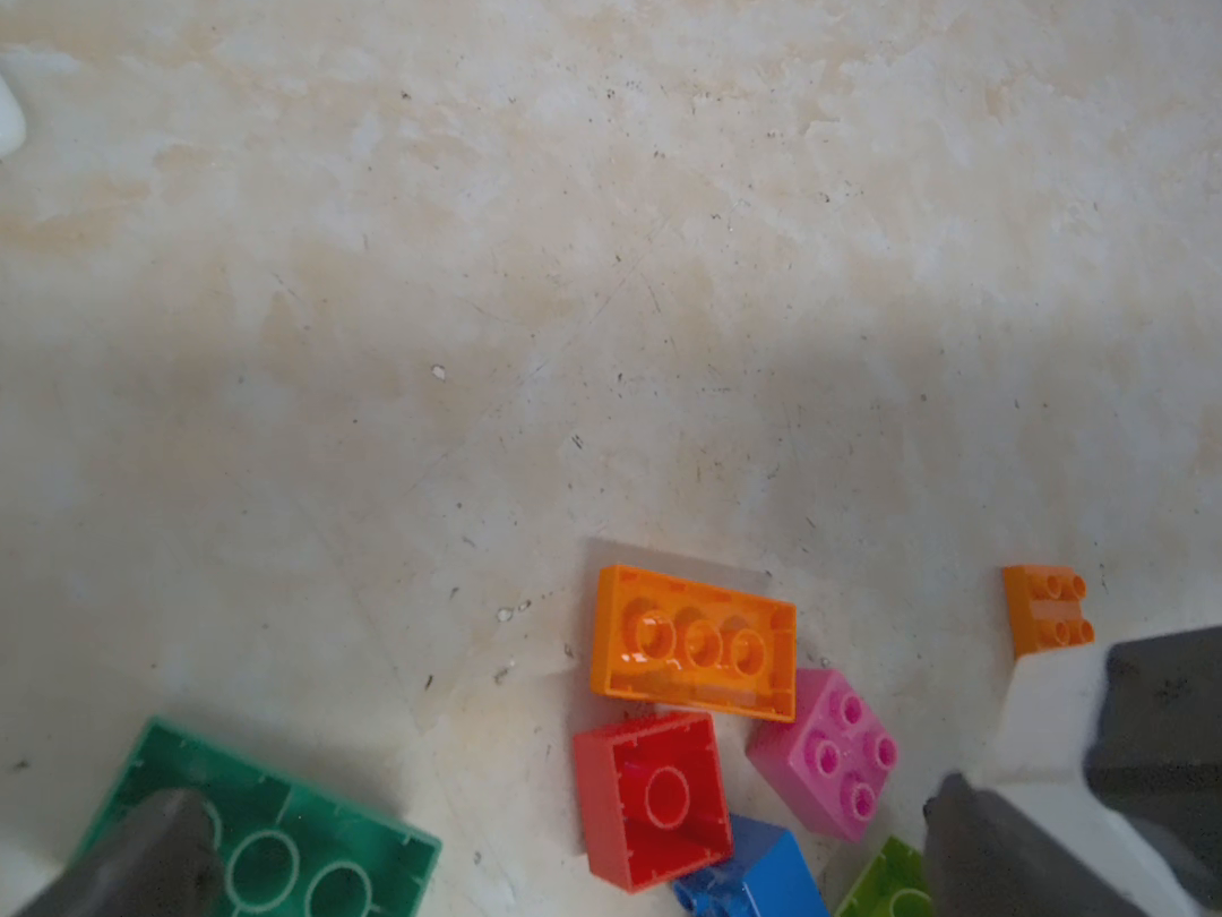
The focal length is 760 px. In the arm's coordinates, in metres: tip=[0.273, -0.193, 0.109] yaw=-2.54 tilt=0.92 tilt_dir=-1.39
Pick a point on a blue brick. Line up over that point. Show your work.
Blue brick: at (755, 901)
Going straight down, the gripper lands at: (355, 753)
Offset right in the picture ≈ 0.088 m
Offset up in the picture ≈ -0.030 m
Picture right, in the arm's axes = (cos(yaw), sin(yaw)) = (cos(-2.54), sin(-2.54)) = (-0.824, -0.566)
Picture up, in the arm's axes = (-sin(yaw), cos(yaw)) = (0.566, -0.824)
Move = offset right × picture right + offset up × picture up = 0.088 × (-0.824, -0.566) + (-0.030) × (0.566, -0.824) = (-0.089, -0.025) m
New position = tip + move = (0.273, -0.193) + (-0.089, -0.025) = (0.184, -0.218) m
Length of the move = √((-0.089)² + (-0.025)²) = 0.092 m
Already lined up (within 0.02 m)? 0.092 ≥ 0.02, so no
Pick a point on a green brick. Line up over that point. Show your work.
Green brick: at (325, 868)
Going straight down, the gripper lands at: (355, 753)
Offset right in the picture ≈ -0.009 m
Offset up in the picture ≈ -0.017 m
Picture right, in the arm's axes = (cos(yaw), sin(yaw)) = (cos(-2.54), sin(-2.54)) = (-0.824, -0.566)
Picture up, in the arm's axes = (-sin(yaw), cos(yaw)) = (0.566, -0.824)
Move = offset right × picture right + offset up × picture up = -0.009 × (-0.824, -0.566) + (-0.017) × (0.566, -0.824) = (-0.002, 0.019) m
New position = tip + move = (0.273, -0.193) + (-0.002, 0.019) = (0.271, -0.174) m
Length of the move = √((-0.002)² + 0.019²) = 0.019 m
Already lined up (within 0.02 m)? 0.019 < 0.02, so yes
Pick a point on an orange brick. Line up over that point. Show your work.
Orange brick: at (687, 642)
Going straight down, the gripper lands at: (355, 753)
Offset right in the picture ≈ 0.085 m
Offset up in the picture ≈ 0.024 m
Picture right, in the arm's axes = (cos(yaw), sin(yaw)) = (cos(-2.54), sin(-2.54)) = (-0.824, -0.566)
Picture up, in the arm's axes = (-sin(yaw), cos(yaw)) = (0.566, -0.824)
Move = offset right × picture right + offset up × picture up = 0.085 × (-0.824, -0.566) + 0.024 × (0.566, -0.824) = (-0.056, -0.068) m
New position = tip + move = (0.273, -0.193) + (-0.056, -0.068) = (0.217, -0.261) m
Length of the move = √((-0.056)² + (-0.068)²) = 0.088 m
Already lined up (within 0.02 m)? 0.088 ≥ 0.02, so no
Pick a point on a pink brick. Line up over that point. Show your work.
Pink brick: at (823, 760)
Going straight down, the gripper lands at: (355, 753)
Offset right in the picture ≈ 0.127 m
Offset up in the picture ≈ -0.004 m
Picture right, in the arm's axes = (cos(yaw), sin(yaw)) = (cos(-2.54), sin(-2.54)) = (-0.824, -0.566)
Picture up, in the arm's axes = (-sin(yaw), cos(yaw)) = (0.566, -0.824)
Move = offset right × picture right + offset up × picture up = 0.127 × (-0.824, -0.566) + (-0.004) × (0.566, -0.824) = (-0.107, -0.069) m
New position = tip + move = (0.273, -0.193) + (-0.107, -0.069) = (0.166, -0.262) m
Length of the move = √((-0.107)² + (-0.069)²) = 0.127 m
Already lined up (within 0.02 m)? 0.127 ≥ 0.02, so no
